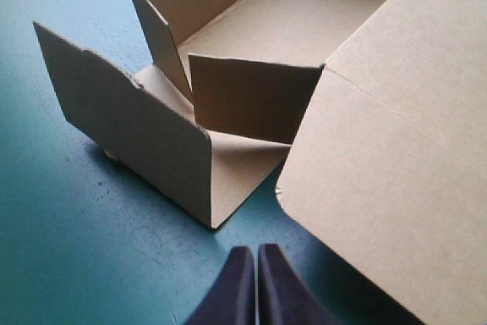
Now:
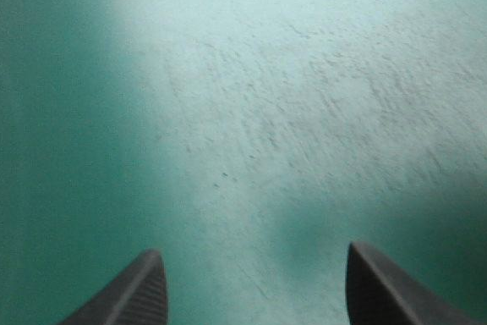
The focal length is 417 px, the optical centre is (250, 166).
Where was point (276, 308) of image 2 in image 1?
[180, 281]
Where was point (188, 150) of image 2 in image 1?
[69, 163]
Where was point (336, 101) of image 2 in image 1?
hidden
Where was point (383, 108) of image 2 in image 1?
hidden
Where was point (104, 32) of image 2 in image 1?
out of view
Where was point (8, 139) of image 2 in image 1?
out of view
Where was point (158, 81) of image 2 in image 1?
[28, 108]
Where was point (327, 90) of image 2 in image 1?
hidden
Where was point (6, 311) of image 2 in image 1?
out of view
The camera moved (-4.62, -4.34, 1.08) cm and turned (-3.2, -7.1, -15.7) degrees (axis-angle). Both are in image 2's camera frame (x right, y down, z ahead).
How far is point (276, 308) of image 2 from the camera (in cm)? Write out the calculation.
Same point in image 1: (180, 281)
Lens distortion: small
Without the rotation = (180, 281) rotated by (3.2, 7.1, 15.7) degrees = (208, 239)
Disparity in y = 239 - 308 = -69 px
Pixels from centre = 239 - 166 = 73 px
Depth = (focal length * move down - pixels from centre * move ahead) / disparity = (417 * (-4.34) - 73 * 1.08) / (-69) = (-1809.78 - 78.84) / (-69) = -1888.62 / (-69) = 27.4 cm
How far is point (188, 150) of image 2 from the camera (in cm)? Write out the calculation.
Same point in image 1: (69, 163)
Lens distortion: small
Without the rotation = (69, 163) rotated by (3.2, 7.1, 15.7) degrees = (136, 100)
Disparity in x = 136 - 188 = -52 px
Pixels from centre = 136 - 250 = -114 px
Depth = (focal length * move right - pixels from centre * move ahead) / disparity = (417 * (-4.62) - (-114) * 1.08) / (-52) = (-1926.54 - (-123.12)) / (-52) = -1803.42 / (-52) = 34.7 cm
